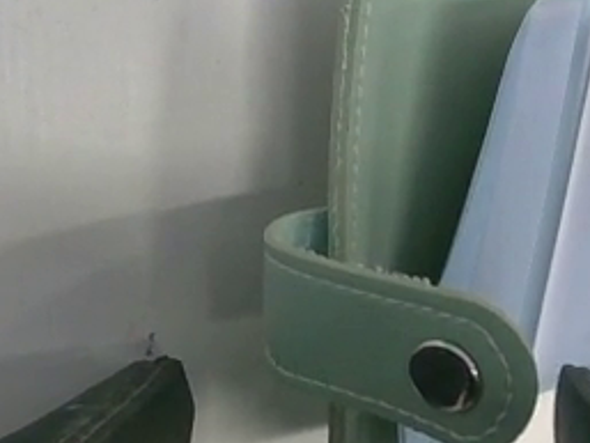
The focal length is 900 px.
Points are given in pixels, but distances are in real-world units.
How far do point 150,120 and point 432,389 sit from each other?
60 millimetres

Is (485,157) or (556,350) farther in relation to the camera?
(556,350)

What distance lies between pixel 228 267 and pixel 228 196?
0.52 inches

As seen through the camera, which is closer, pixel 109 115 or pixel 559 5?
pixel 109 115

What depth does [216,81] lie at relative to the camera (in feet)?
0.477

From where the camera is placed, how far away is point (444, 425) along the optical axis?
11.7 cm

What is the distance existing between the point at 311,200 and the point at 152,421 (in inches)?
2.18

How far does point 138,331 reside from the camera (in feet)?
0.500

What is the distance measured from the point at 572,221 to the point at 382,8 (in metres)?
0.085

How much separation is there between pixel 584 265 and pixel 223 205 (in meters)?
0.098

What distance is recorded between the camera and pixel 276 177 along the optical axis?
0.518 feet

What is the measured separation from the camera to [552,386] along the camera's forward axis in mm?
216

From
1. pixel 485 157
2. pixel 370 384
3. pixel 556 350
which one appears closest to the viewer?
pixel 370 384

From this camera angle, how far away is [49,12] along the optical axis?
0.127 m

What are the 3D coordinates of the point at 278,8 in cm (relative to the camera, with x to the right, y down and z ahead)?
(-0.2, -3.4, 14.7)

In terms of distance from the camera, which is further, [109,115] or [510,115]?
[510,115]

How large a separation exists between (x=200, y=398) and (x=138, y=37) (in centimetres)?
6.6

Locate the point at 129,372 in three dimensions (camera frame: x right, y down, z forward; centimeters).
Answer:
(-2.4, 2.2, 13.5)

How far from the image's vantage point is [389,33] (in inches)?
5.49

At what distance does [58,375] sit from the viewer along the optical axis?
0.480 ft

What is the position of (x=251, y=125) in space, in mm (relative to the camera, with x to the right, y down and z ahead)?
(-7, -16, 152)

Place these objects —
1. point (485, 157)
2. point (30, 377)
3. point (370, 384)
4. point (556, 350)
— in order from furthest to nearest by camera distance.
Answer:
point (556, 350), point (485, 157), point (30, 377), point (370, 384)

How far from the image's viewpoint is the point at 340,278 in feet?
0.399
